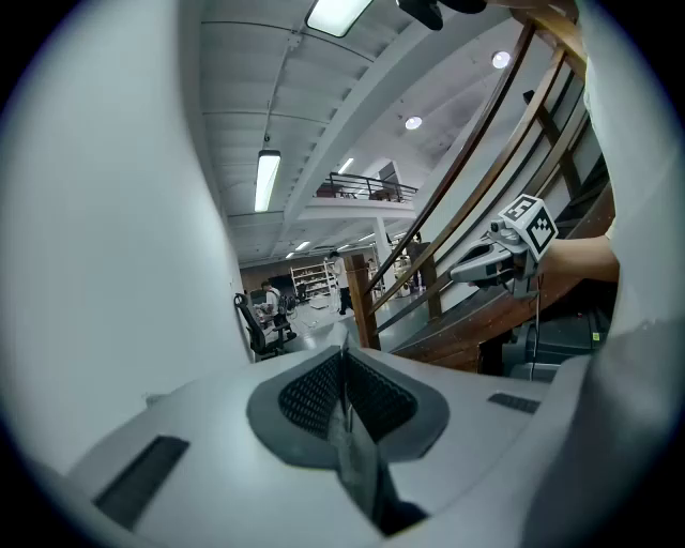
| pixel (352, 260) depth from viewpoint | 150.0 cm. |
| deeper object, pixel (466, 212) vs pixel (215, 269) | Pixel (215, 269). |
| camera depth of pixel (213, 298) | 96.3 cm. |
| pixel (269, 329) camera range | 212.5 cm. |
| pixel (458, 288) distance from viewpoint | 197.0 cm. |
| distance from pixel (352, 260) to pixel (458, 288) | 164.1 cm. |
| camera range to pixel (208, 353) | 60.7 cm. |
